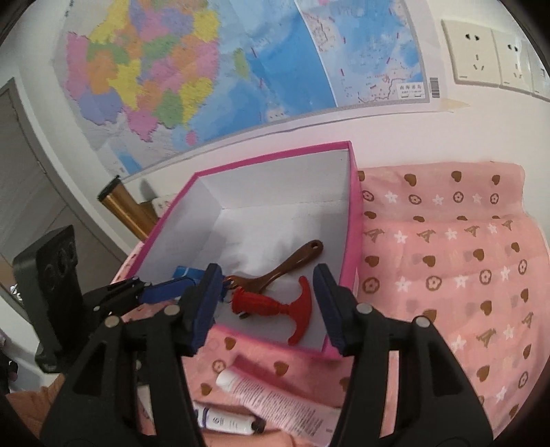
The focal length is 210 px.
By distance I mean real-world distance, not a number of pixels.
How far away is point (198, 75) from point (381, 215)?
35.3cm

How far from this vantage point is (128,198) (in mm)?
460

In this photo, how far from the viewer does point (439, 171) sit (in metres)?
0.22

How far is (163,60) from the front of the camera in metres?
0.26

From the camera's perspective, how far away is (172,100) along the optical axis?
0.32m

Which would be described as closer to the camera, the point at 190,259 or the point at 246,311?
the point at 246,311

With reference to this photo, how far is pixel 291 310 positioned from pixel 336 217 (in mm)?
154

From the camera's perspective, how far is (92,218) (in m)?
1.08

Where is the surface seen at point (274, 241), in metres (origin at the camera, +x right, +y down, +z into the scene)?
(0.012, 0.040, 0.328)

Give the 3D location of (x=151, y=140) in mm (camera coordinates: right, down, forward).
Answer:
(-266, -174, 416)

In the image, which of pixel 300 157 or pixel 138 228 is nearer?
pixel 300 157

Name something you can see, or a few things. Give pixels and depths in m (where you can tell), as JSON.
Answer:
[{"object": "pink patterned cloth", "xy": [447, 275]}, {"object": "white marker pen", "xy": [227, 421]}, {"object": "brown wooden fork-ended scratcher", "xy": [278, 270], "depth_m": 0.272}, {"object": "red plastic T-handled corkscrew", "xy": [275, 306], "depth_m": 0.231}, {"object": "pink-rimmed white cardboard box", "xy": [354, 206]}]

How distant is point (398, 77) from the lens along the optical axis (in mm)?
179

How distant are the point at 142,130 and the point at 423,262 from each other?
0.58 metres

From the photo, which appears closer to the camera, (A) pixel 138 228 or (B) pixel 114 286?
(B) pixel 114 286

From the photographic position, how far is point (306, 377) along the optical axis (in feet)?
0.56

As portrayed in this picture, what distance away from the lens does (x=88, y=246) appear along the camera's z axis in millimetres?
1038

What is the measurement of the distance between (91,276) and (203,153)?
52.98 inches
